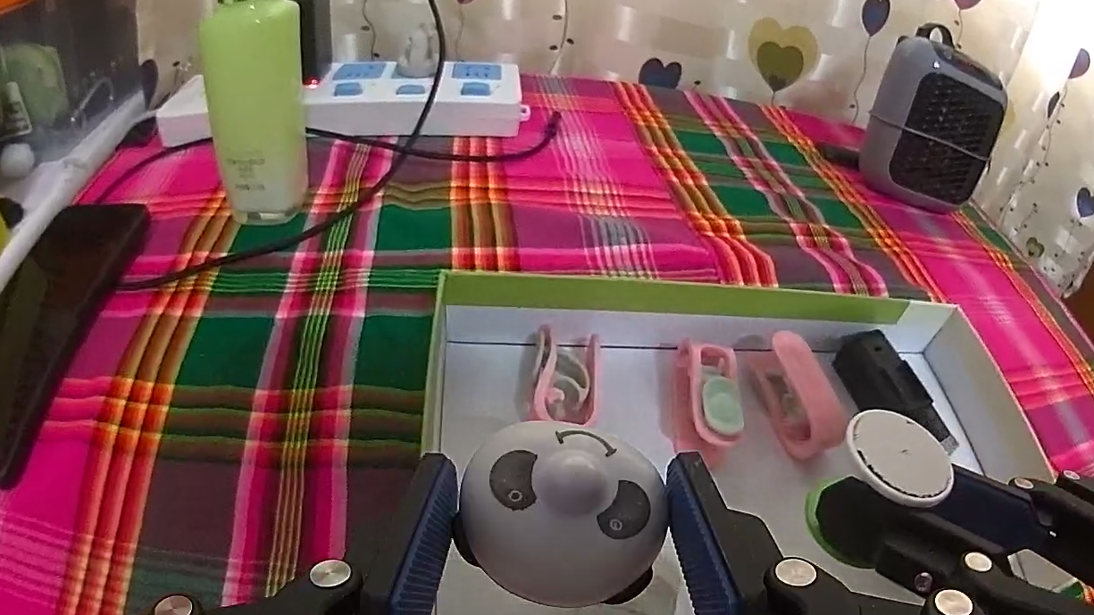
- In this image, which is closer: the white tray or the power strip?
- the white tray
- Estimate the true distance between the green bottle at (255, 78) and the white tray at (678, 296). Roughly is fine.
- 200 mm
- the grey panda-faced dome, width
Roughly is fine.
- 44 mm
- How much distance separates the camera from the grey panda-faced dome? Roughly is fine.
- 104 mm
